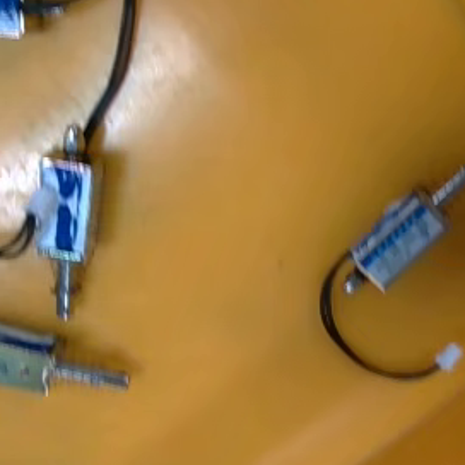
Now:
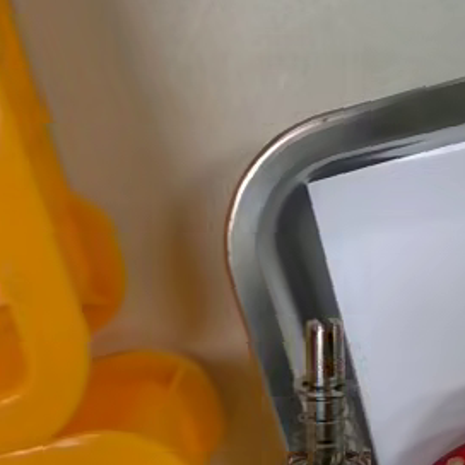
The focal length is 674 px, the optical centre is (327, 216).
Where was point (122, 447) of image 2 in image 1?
out of view
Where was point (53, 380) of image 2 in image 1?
out of view
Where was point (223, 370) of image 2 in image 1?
out of view
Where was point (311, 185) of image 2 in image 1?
out of view
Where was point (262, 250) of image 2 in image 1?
out of view
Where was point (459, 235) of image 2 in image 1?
out of view
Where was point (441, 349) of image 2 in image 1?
out of view
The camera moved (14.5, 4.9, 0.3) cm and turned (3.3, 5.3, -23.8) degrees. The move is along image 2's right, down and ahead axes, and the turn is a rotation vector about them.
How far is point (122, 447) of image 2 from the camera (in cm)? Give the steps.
In image 1: out of view, so can't triangulate
Depth ~ 16.9 cm
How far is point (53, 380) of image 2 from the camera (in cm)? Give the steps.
In image 1: out of view, so can't triangulate
Depth ~ 16.4 cm
